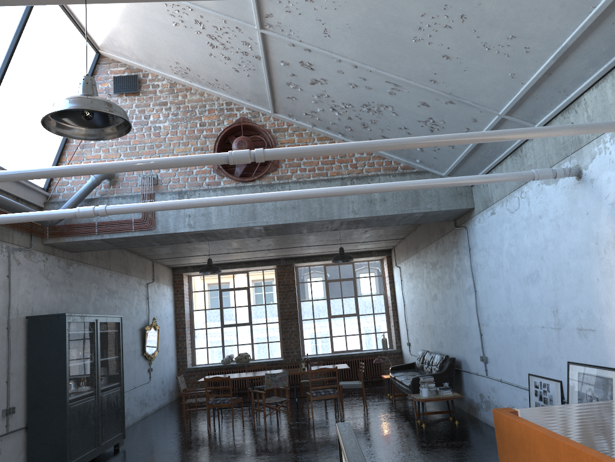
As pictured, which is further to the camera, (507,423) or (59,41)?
(59,41)

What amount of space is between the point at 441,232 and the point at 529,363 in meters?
4.04

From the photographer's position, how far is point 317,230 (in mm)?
9217

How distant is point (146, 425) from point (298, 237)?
5.34 metres

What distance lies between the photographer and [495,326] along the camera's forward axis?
7.92m

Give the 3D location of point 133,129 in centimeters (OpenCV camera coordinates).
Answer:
(-285, -166, 874)

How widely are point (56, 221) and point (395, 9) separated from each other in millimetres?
5970

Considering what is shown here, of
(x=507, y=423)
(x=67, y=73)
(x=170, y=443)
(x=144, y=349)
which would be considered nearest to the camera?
(x=507, y=423)

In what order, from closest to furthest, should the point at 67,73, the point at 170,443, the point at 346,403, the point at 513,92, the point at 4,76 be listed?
the point at 513,92 → the point at 4,76 → the point at 67,73 → the point at 170,443 → the point at 346,403

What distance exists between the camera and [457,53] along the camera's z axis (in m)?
5.21

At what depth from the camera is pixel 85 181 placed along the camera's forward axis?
8.59 meters

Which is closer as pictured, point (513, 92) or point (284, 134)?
point (513, 92)

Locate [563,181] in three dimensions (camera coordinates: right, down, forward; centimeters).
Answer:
(268, -51, 556)

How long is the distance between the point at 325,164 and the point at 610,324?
4.88 m

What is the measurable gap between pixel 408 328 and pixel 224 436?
6931 millimetres

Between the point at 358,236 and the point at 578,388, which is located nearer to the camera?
the point at 578,388

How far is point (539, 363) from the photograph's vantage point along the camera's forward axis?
6516 mm

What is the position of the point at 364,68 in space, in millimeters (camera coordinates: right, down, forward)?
(665, -1875, 6171)

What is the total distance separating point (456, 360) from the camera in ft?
33.6

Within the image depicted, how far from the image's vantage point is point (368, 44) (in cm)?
565

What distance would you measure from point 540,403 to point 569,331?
1.26 meters

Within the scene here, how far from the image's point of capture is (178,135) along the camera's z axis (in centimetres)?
873

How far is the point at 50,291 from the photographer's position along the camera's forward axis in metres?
8.45
